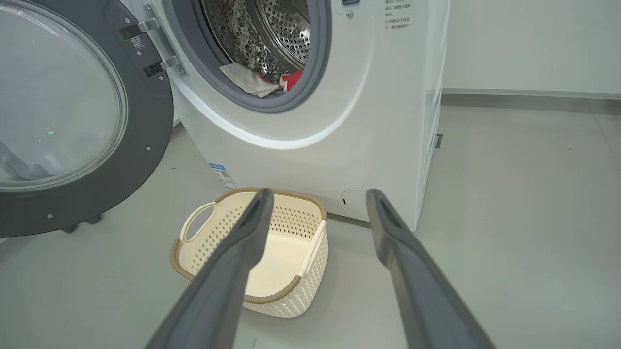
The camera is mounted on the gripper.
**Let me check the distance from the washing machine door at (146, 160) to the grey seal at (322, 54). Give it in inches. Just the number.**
15.3

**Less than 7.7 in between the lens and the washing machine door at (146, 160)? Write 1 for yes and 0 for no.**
0

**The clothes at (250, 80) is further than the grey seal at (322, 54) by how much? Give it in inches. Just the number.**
6.0

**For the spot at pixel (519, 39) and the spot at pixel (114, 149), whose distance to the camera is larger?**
spot at pixel (519, 39)

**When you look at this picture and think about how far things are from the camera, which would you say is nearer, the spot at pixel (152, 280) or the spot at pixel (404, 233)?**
spot at pixel (404, 233)

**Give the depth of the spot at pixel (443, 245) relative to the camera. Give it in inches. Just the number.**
19.2

